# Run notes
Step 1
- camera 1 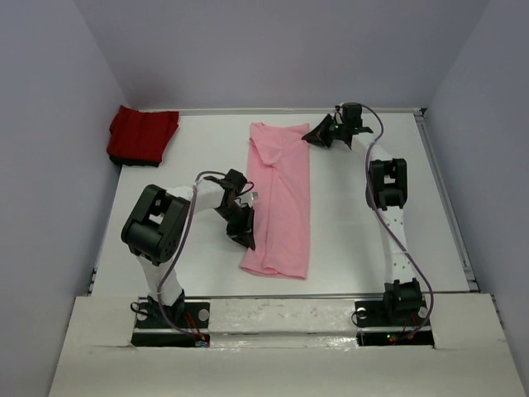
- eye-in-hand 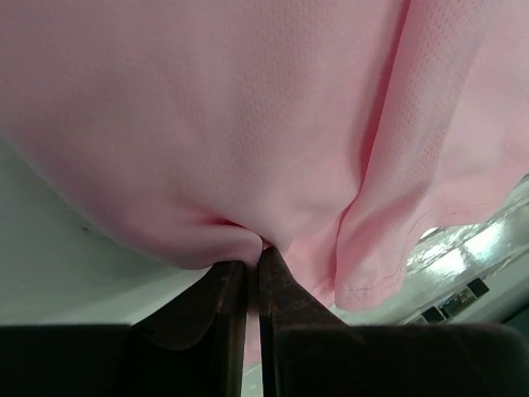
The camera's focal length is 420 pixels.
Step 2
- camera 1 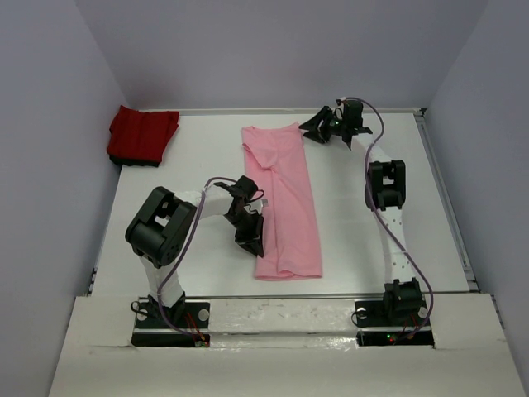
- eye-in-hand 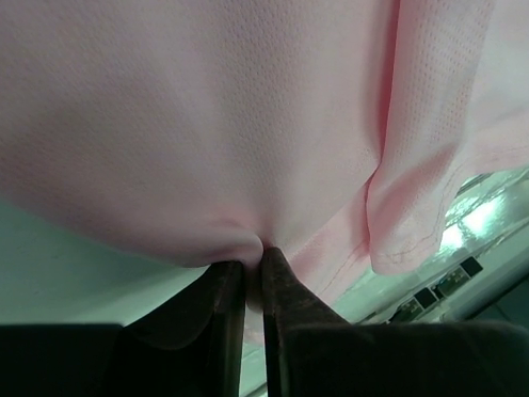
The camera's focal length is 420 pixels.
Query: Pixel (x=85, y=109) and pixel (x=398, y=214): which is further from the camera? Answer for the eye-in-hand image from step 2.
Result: Pixel (x=398, y=214).
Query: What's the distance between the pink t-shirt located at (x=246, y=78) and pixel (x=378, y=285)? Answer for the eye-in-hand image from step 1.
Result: About 0.149 m.
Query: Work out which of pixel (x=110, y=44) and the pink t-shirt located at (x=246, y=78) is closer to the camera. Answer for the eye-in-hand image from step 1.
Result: Pixel (x=110, y=44).
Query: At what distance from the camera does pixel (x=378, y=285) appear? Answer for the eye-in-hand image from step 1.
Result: About 0.206 m.
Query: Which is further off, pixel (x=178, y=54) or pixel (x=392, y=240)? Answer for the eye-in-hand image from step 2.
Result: Pixel (x=392, y=240).
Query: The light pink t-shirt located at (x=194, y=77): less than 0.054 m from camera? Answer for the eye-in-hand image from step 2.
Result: No.
